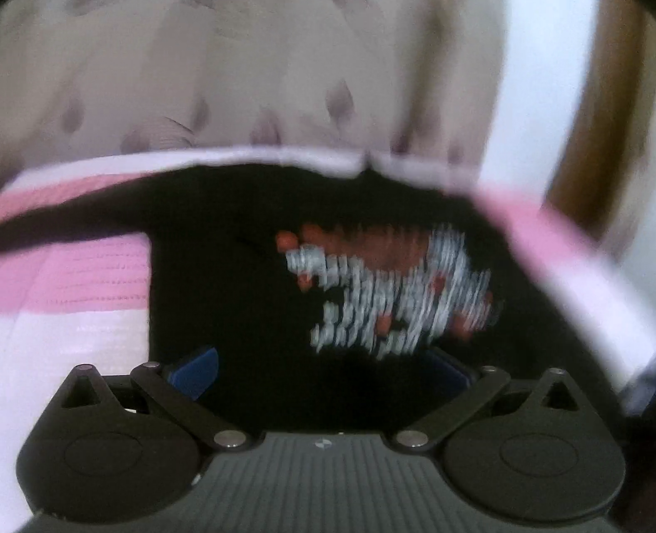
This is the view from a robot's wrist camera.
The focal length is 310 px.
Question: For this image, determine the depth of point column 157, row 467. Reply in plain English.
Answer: Somewhere near 44 mm.

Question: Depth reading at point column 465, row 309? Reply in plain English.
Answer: I'd estimate 276 mm.

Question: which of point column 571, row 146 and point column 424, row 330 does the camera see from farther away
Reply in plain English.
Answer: That would be point column 571, row 146.

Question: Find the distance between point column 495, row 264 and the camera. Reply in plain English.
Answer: Looks like 355 mm.

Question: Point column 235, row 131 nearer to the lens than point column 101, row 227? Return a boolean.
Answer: false

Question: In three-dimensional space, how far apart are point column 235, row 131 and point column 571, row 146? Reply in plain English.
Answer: Roughly 1064 mm in a straight line.

